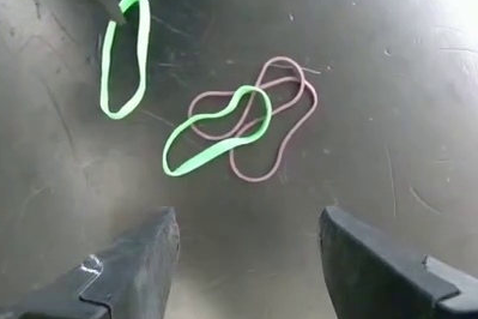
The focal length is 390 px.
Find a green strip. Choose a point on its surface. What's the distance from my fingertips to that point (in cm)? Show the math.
Where the fingertips would meet: at (257, 230), depth ~ 10.9 cm
Green strip: at (231, 143), depth ~ 23.3 cm
Ahead = object depth - fingertip depth = 23.3 - 10.9 = 12.4 cm
Right of the fingertips ~ -0.3 cm
Down from the fingertips ~ -3.0 cm
Distance = sqrt(ahead**2 + right**2 + down**2) = sqrt(12.4**2 + (-0.3)**2 + (-3.0)**2) = 12.8 cm
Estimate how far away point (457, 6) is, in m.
0.253
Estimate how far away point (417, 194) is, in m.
0.235
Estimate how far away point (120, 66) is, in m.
0.238
